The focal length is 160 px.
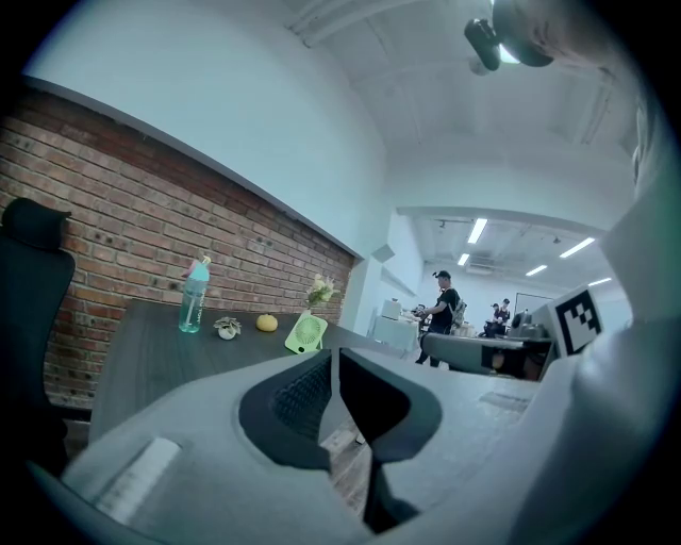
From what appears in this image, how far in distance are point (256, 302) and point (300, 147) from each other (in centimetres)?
103.6

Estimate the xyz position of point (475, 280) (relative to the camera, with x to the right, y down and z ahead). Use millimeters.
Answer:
(5199, 398, 5041)

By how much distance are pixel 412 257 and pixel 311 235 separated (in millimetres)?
3442

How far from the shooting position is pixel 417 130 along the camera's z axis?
157.6 cm

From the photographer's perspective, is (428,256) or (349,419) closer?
(349,419)

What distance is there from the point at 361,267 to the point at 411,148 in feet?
6.165

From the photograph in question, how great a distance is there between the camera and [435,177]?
1611mm

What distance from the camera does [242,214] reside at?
2.619 ft

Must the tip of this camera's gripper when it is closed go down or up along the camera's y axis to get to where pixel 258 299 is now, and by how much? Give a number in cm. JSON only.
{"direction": "down", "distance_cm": 13.6}

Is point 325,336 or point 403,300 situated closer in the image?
point 325,336

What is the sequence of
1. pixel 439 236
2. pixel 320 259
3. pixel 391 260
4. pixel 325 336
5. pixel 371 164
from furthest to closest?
pixel 439 236 > pixel 391 260 > pixel 371 164 > pixel 320 259 > pixel 325 336

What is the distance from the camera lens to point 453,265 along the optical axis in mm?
5582

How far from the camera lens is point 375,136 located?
1661 millimetres

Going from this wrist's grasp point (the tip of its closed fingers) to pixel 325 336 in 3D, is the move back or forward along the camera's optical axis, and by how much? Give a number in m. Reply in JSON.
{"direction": "forward", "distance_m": 0.779}

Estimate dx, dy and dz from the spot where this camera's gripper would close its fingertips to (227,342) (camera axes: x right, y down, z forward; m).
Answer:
(-0.408, 0.207, 0.373)

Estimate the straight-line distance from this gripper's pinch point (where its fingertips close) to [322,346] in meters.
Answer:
0.712

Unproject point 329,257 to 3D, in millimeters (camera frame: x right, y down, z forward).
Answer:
(-85, -121, 1486)

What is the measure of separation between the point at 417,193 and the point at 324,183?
1.249 meters

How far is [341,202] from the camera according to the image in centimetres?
128.9

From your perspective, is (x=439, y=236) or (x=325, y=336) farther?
(x=439, y=236)

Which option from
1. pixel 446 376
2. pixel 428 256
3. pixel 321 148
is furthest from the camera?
pixel 428 256

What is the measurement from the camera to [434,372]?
69mm

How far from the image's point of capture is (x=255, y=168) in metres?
0.684

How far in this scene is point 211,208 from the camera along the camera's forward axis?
0.657m

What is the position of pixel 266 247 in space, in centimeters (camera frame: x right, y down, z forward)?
(-45.4, -14.3, 96.2)

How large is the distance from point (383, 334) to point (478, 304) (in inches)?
203.32

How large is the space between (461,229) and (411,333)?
10.187 ft
